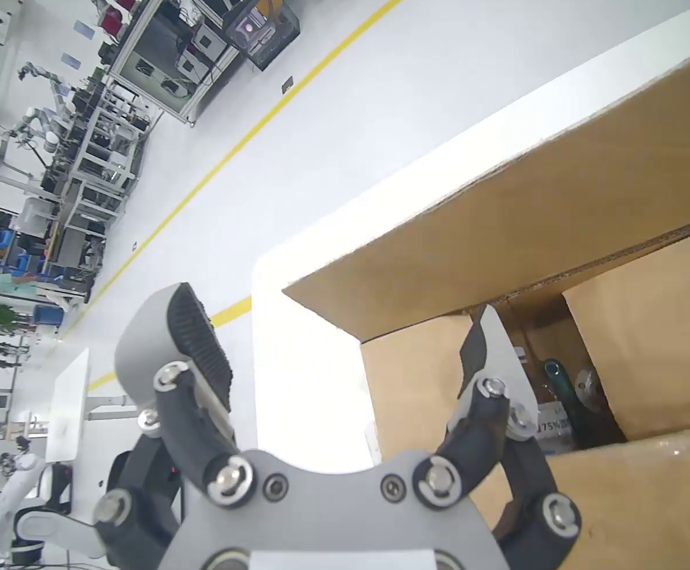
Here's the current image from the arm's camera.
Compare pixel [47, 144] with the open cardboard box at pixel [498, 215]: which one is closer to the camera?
the open cardboard box at pixel [498, 215]
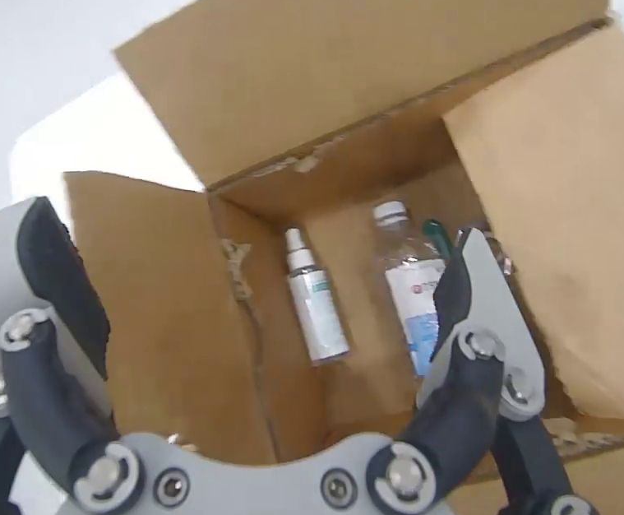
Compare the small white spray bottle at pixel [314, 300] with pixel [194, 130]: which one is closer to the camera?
pixel [194, 130]
